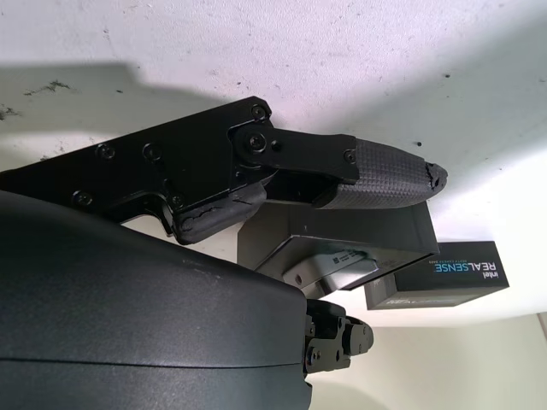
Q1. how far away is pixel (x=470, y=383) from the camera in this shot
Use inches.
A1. Somewhere near 45.2 inches.

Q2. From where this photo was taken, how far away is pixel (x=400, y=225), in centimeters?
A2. 17.3 centimeters from the camera.

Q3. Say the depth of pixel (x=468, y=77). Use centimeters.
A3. Its depth is about 11.3 centimeters.

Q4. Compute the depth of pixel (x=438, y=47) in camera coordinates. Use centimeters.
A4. Estimated at 10.1 centimeters.

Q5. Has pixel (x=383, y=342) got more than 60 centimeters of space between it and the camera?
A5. yes

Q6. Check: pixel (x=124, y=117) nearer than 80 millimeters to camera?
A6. no

